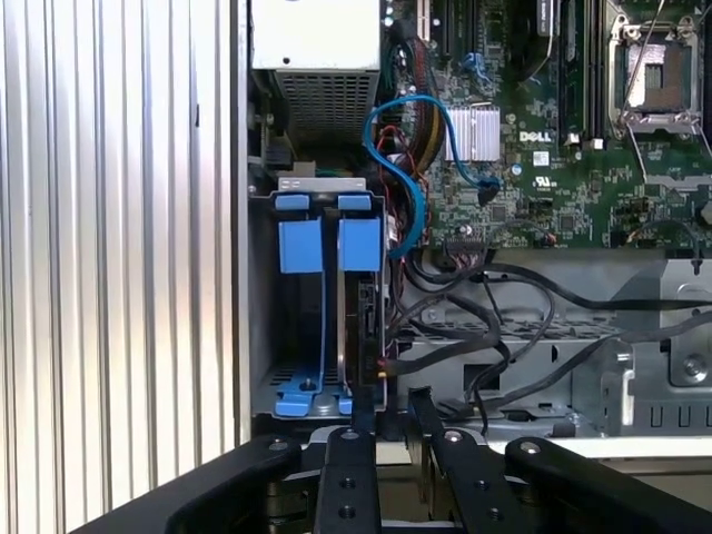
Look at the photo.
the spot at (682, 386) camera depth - 29.2cm.
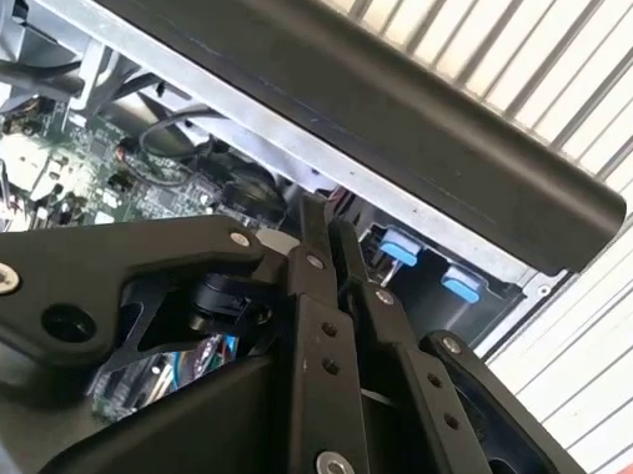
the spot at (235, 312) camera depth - 11.7cm.
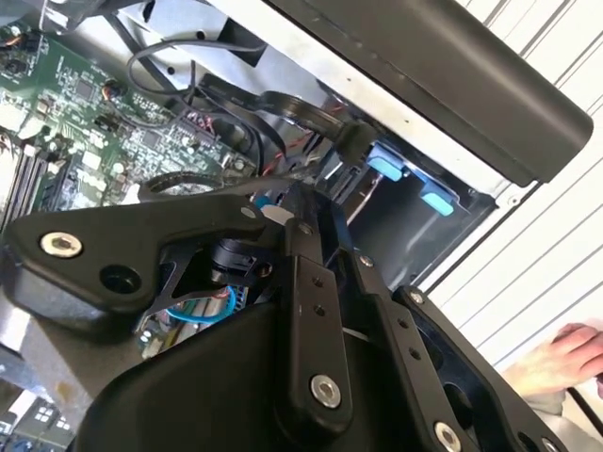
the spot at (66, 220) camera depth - 7.5cm.
